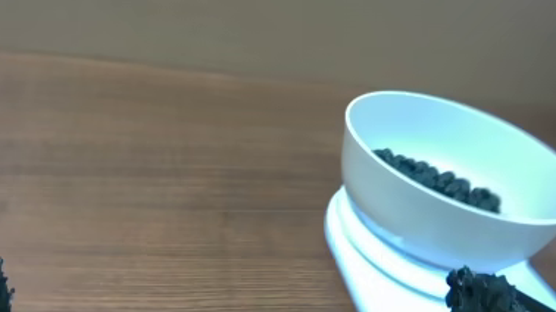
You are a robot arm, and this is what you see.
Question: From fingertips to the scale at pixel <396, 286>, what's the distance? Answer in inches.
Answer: Around 10 in.

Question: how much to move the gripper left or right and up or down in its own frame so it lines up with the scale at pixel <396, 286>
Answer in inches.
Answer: Right: 4 in, down: 6 in.

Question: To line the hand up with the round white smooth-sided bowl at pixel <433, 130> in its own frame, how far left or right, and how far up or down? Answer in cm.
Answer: Right: 17 cm, down: 11 cm.

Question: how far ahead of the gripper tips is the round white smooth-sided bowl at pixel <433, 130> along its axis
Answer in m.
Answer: Around 0.30 m.

